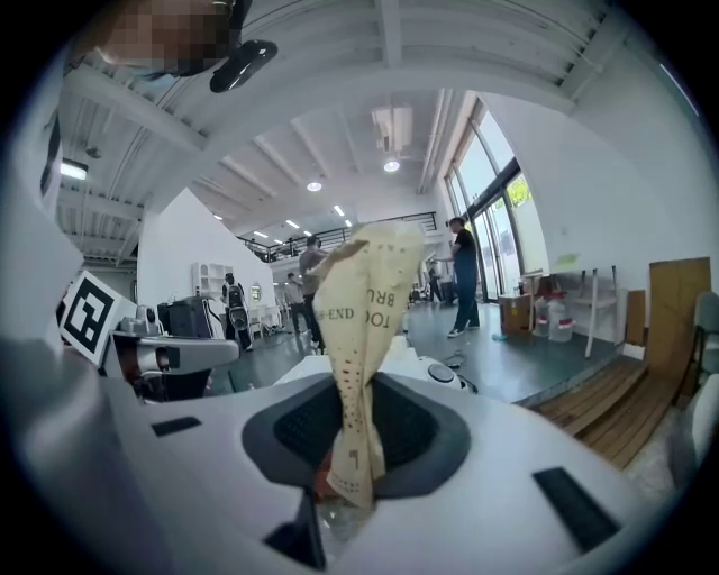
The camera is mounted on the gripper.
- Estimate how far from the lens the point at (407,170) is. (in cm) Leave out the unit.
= 611.2
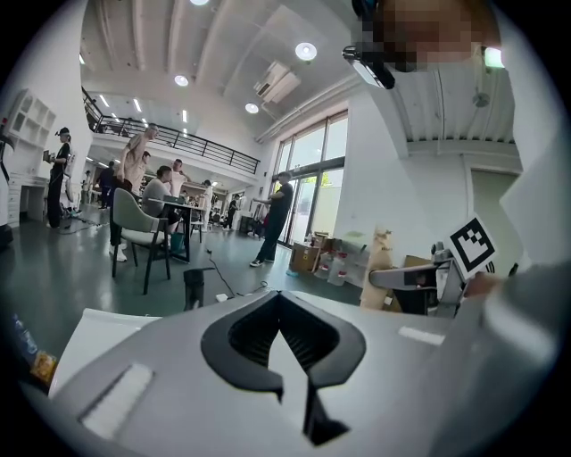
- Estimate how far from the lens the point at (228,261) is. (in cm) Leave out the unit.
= 205.0
